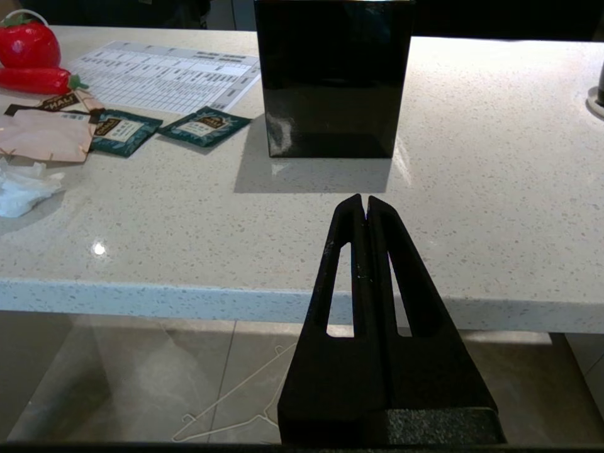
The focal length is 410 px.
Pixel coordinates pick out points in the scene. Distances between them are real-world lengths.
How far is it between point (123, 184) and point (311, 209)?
0.180m

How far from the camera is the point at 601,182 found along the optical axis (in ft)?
1.255

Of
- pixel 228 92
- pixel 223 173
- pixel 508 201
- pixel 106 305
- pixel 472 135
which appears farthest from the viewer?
pixel 228 92

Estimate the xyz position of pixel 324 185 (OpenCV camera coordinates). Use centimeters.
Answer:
(2.3, -3.8, 38.9)

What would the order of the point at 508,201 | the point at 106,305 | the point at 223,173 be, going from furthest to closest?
the point at 223,173
the point at 508,201
the point at 106,305

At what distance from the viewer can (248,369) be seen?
3.688 ft

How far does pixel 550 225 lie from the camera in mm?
339

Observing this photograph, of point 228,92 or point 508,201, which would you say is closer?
point 508,201

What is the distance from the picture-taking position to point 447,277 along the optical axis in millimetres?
298

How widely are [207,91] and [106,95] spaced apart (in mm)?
129

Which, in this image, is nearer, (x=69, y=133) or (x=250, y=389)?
(x=69, y=133)

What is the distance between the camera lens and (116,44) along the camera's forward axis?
0.702m

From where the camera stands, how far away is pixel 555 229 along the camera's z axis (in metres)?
0.335

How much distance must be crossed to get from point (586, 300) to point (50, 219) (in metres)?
0.429

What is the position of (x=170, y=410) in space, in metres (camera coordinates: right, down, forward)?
(-0.335, 0.475, 1.068)

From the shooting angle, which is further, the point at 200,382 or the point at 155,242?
the point at 200,382

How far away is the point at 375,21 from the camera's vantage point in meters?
0.332

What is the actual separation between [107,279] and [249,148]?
202 millimetres

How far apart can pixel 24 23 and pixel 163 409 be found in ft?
2.953

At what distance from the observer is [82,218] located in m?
0.358

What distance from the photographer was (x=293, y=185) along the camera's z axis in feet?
1.277

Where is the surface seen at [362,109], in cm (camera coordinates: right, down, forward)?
(5.8, -11.1, 38.5)

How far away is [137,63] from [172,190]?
1.145 feet
